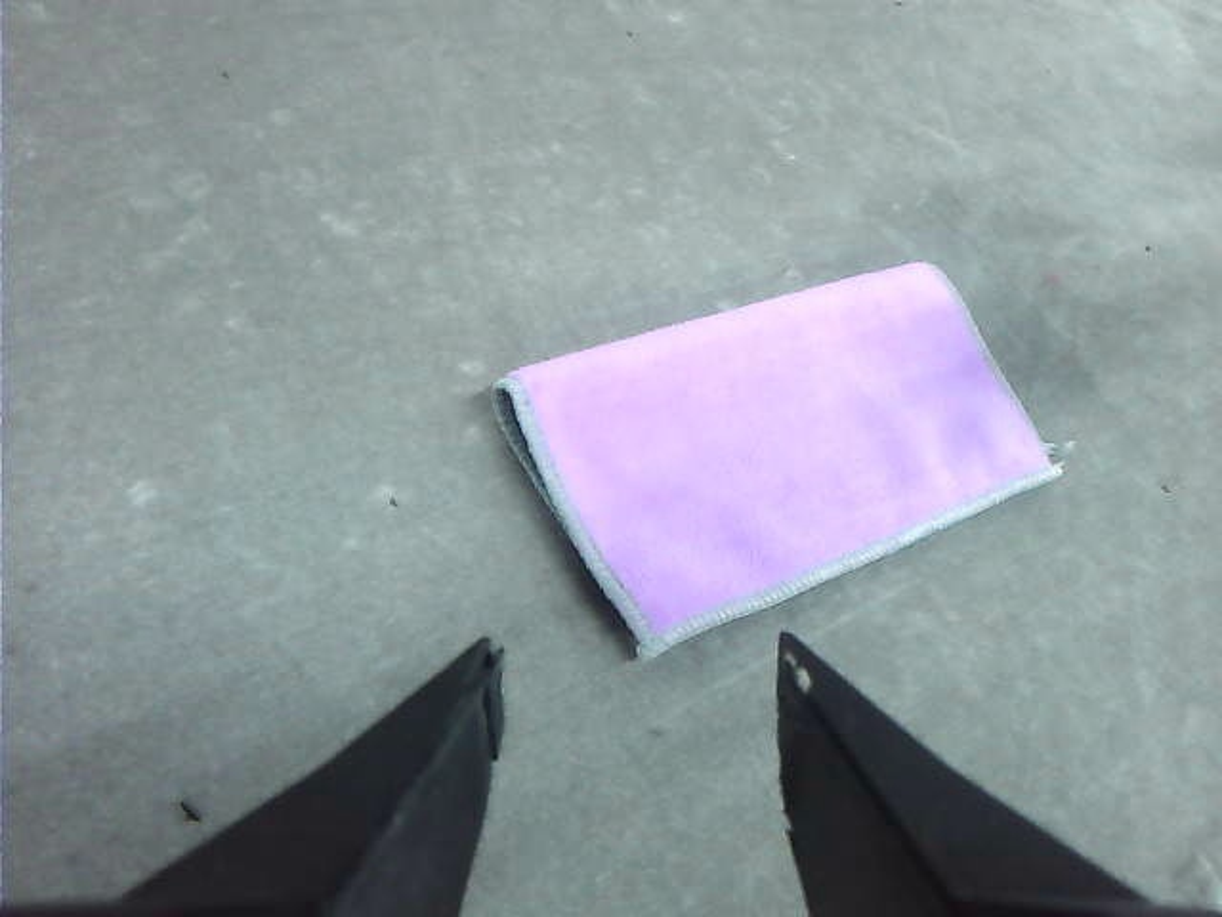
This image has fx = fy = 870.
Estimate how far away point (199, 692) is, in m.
0.27
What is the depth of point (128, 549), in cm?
28.4
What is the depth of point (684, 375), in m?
0.37
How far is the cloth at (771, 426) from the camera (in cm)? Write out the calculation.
Actual size ≈ 12.7 cm
Endpoints: (721, 313), (836, 574)
Apparent size = √((836 − 721)² + (574 − 313)²) = 285 px
Distance = focal length × actual size ÷ apparent size = 870 × 12.7 ÷ 285 = 38.8 cm
